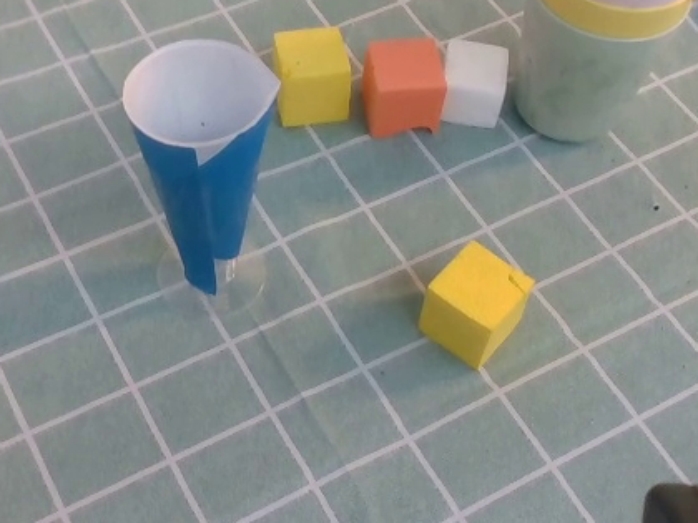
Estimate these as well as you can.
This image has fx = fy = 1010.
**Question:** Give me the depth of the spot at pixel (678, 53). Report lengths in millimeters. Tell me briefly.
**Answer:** The camera sees the spot at pixel (678, 53) at a depth of 599 millimeters.

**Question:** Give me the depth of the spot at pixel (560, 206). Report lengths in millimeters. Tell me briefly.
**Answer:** The camera sees the spot at pixel (560, 206) at a depth of 526 millimeters.

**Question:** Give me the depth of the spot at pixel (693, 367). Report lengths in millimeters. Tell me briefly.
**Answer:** The camera sees the spot at pixel (693, 367) at a depth of 478 millimeters.

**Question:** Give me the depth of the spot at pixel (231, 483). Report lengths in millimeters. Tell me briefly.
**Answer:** The camera sees the spot at pixel (231, 483) at a depth of 429 millimeters.

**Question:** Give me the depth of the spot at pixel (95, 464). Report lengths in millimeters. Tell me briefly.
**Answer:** The camera sees the spot at pixel (95, 464) at a depth of 430 millimeters.

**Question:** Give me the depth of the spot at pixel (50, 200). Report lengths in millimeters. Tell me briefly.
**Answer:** The camera sees the spot at pixel (50, 200) at a depth of 509 millimeters.

